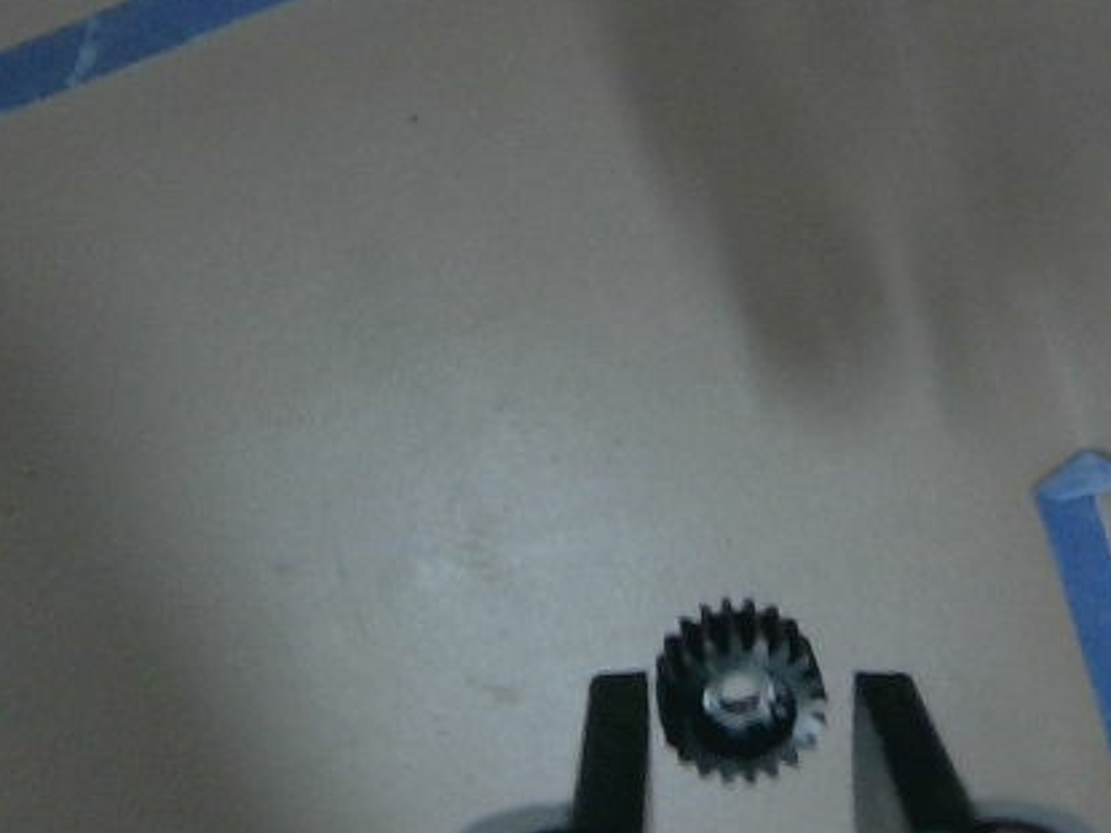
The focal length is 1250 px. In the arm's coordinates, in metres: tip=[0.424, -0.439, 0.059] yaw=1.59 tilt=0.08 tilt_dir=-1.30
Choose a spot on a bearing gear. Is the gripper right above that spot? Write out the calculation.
Bearing gear: at (734, 684)
Spot straight below the gripper: (751, 682)
Gap right in the image ≈ -0.003 m
Gap up in the image ≈ -0.001 m
Image right, in the arm's axes = (cos(yaw), sin(yaw)) = (cos(1.59), sin(1.59)) = (-0.019, 1.000)
Image up, in the arm's axes = (-sin(yaw), cos(yaw)) = (-1.000, -0.019)
Move = gap right × image right + gap up × image up = -0.003 × (-0.019, 1.000) + (-0.001) × (-1.000, -0.019) = (0.001, -0.003) m
Goal = tip + move = (0.424, -0.439) + (0.001, -0.003) = (0.425, -0.442) m
Length of the move = √(0.001² + (-0.003)²) = 0.003 m
Lined up (within 0.02 m)? 0.003 < 0.02, so yes
